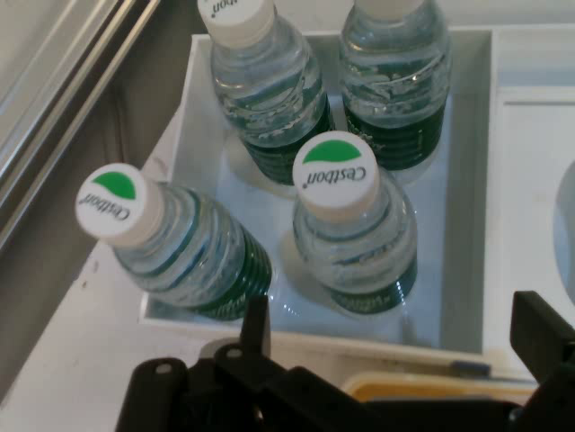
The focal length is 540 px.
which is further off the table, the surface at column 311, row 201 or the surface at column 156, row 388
the surface at column 156, row 388
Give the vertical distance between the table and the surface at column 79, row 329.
0.0 centimeters
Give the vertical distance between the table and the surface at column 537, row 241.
7.5 centimeters
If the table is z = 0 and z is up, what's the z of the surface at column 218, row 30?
18.7 centimeters
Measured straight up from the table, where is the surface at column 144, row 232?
18.1 centimeters
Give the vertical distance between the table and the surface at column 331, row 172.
19.3 centimeters
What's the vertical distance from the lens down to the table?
37.8 centimeters
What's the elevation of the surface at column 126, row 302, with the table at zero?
0.0 centimeters
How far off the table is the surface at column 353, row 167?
19.3 centimeters
